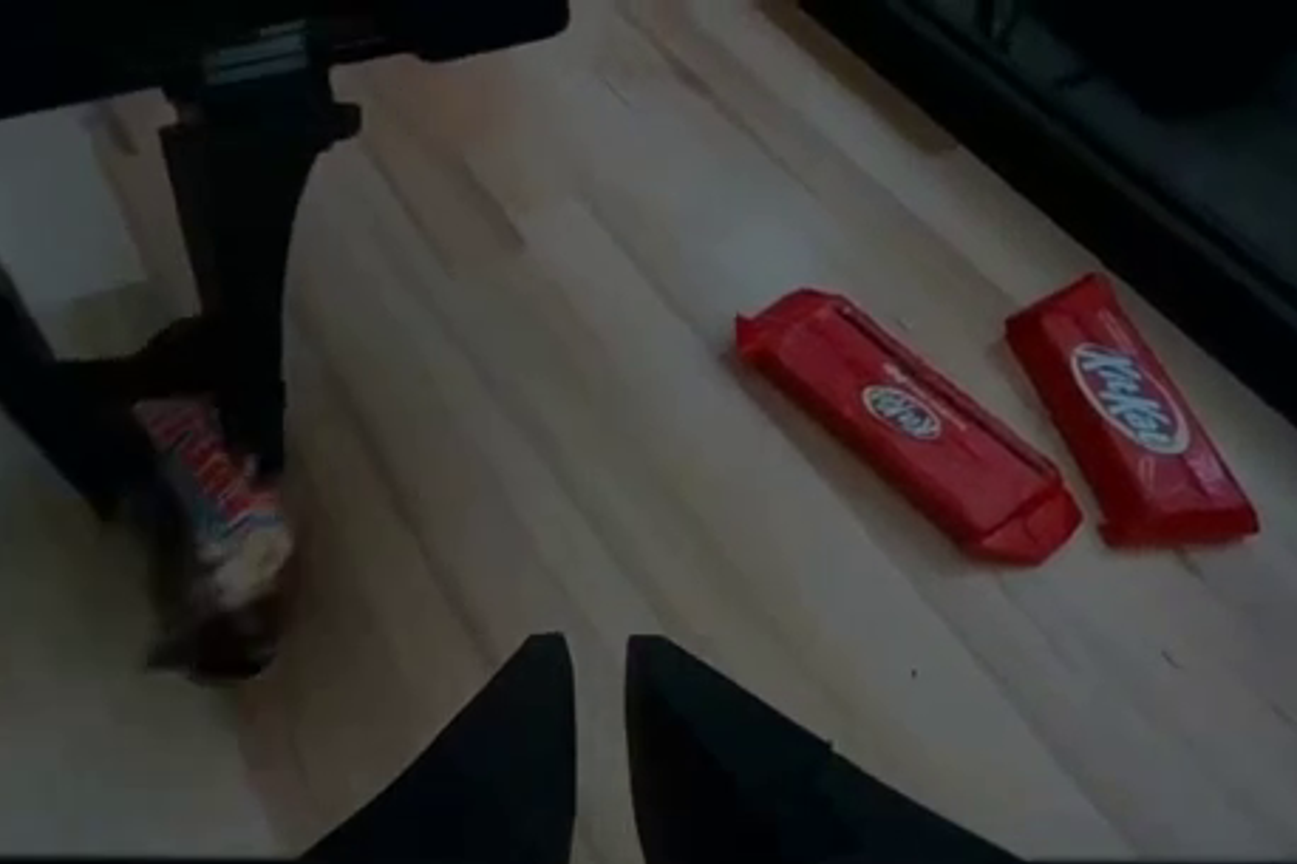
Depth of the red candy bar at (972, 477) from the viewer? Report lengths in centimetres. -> 21.3 centimetres
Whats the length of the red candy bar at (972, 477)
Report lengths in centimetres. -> 8.9 centimetres
